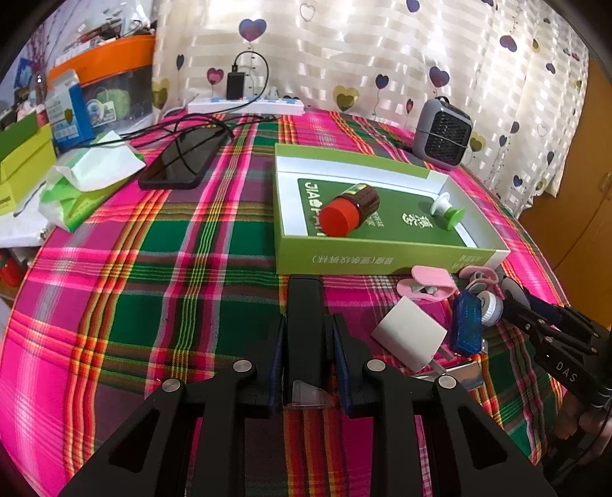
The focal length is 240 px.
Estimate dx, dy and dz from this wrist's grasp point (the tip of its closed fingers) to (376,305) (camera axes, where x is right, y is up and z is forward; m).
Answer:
(0.049, 0.004, 0.024)

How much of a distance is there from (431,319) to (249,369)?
11.3 centimetres

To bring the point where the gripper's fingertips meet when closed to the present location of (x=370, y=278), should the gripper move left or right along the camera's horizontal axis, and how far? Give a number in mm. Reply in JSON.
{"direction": "right", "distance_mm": 48}

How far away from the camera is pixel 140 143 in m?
0.270

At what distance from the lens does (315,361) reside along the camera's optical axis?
0.315ft

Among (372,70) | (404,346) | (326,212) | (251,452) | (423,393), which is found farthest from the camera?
(372,70)

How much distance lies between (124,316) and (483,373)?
0.838 ft

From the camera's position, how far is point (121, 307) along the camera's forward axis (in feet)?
0.387

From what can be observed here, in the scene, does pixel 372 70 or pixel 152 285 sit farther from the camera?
pixel 372 70

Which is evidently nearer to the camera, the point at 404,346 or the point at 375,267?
the point at 404,346

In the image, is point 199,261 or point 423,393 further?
point 199,261

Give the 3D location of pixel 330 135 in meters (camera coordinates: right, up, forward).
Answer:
(0.043, 0.214, 0.365)

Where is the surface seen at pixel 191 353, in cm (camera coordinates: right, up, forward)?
(-6.3, -5.2, 11.2)

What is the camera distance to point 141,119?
368 millimetres

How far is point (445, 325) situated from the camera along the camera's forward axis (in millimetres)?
151

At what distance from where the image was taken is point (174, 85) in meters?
0.379

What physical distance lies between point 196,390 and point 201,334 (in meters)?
0.060

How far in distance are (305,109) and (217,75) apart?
244 millimetres

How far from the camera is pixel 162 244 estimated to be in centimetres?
15.8

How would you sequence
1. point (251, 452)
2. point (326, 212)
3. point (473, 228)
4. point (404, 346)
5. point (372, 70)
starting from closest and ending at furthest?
point (251, 452)
point (404, 346)
point (326, 212)
point (473, 228)
point (372, 70)

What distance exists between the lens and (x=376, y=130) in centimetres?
48.0

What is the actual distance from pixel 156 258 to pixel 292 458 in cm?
15.6

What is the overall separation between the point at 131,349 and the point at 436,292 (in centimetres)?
21.4

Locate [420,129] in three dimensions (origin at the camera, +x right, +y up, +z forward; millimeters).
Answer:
(209, 238, 346)

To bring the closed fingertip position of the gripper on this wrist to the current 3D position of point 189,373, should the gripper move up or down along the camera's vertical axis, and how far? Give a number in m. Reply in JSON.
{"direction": "down", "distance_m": 0.026}

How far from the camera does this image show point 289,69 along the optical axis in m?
0.428

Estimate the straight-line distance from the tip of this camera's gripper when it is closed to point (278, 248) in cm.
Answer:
4.6
